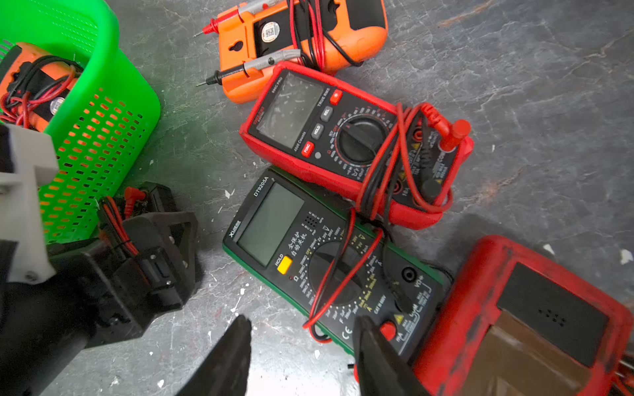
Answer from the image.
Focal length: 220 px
The green basket at (104,121) lies, in relation to the orange multimeter at (252,26), on the left side of it in the image.
In image coordinates, the green multimeter at (285,234) lies on the following side of the gripper: left.
Sliding the green basket at (104,121) over to the green multimeter at (285,234) would move it in the image in this vertical direction: down.
